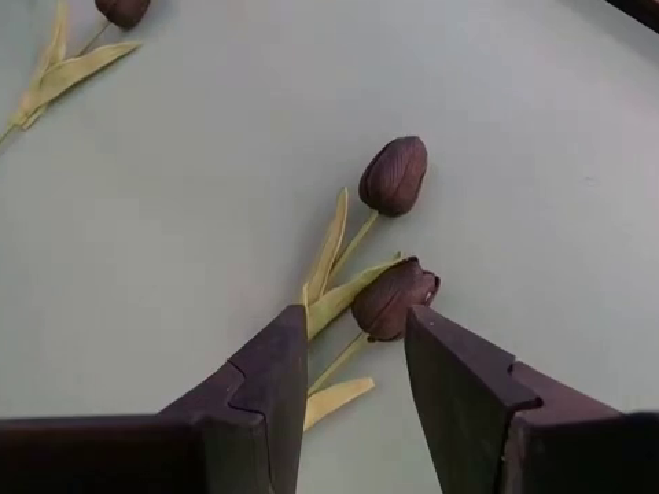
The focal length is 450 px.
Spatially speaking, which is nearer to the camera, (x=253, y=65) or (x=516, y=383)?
(x=516, y=383)

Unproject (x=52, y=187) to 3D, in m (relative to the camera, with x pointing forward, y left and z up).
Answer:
(0.314, 0.199, 0.043)

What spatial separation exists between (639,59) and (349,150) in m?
0.181

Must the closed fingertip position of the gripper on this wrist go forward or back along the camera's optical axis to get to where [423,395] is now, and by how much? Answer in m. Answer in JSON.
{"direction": "back", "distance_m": 0.018}

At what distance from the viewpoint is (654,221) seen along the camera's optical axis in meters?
0.236

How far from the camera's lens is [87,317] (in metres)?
0.277

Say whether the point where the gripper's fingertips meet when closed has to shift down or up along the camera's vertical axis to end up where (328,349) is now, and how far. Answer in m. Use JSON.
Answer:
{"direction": "down", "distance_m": 0.037}

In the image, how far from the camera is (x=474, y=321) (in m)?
0.236

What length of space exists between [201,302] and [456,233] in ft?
0.509

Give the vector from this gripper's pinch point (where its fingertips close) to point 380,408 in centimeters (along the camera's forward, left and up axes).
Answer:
(12.1, -1.8, -6.5)

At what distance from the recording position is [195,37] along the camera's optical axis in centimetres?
33.5

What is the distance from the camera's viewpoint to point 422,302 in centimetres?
22.4

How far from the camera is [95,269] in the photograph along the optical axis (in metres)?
0.287

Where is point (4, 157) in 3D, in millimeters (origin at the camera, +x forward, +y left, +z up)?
(331, 247, 68)

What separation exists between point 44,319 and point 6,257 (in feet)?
0.198

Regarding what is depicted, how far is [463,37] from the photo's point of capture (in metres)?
0.293

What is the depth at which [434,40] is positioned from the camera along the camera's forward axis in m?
0.296

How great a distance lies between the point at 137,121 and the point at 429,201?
0.215 meters

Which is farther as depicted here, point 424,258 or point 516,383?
point 424,258

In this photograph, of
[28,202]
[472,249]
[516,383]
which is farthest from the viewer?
[28,202]

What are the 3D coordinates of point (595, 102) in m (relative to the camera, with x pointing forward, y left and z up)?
(0.263, -0.157, 0.086)

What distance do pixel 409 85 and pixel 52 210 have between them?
0.852 ft

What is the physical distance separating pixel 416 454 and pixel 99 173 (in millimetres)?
273

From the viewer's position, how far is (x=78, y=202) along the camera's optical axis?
0.306m

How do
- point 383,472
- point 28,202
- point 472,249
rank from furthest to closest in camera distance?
point 28,202, point 472,249, point 383,472

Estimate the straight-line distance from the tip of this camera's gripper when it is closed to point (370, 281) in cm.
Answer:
13.5
